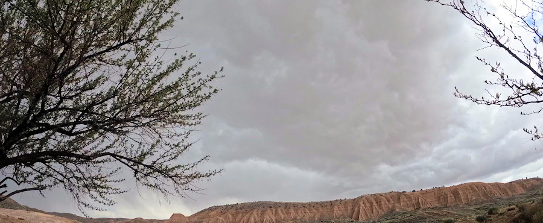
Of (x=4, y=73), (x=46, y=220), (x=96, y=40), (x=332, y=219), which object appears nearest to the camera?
(x=4, y=73)

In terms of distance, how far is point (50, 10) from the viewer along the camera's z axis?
670 centimetres

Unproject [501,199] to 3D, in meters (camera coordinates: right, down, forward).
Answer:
(52.57, 20.05, 75.12)

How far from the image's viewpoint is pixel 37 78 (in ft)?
22.0

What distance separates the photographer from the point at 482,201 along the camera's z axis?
78812 mm

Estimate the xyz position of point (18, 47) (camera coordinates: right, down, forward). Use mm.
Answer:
(-5389, -1368, 7004)

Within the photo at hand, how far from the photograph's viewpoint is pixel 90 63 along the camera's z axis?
8.15m

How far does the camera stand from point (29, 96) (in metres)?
6.93

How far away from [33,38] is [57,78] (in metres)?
1.63

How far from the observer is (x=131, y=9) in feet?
25.0

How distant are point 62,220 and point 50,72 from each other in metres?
53.7

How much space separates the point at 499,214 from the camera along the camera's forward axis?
930 inches

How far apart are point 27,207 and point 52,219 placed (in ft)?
121

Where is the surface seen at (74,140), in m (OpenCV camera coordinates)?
(-4.41, 0.66, 7.37)

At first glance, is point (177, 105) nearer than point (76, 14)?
No

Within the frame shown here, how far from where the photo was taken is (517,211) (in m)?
21.3

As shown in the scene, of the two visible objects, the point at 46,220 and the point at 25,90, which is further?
the point at 46,220

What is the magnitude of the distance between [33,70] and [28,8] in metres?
1.32

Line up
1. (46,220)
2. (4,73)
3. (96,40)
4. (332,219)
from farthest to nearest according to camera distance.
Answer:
(332,219)
(46,220)
(96,40)
(4,73)

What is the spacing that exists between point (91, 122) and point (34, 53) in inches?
75.1

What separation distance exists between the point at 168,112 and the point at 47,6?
339cm

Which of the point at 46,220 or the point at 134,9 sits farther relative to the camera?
the point at 46,220

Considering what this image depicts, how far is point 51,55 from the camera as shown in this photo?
262 inches
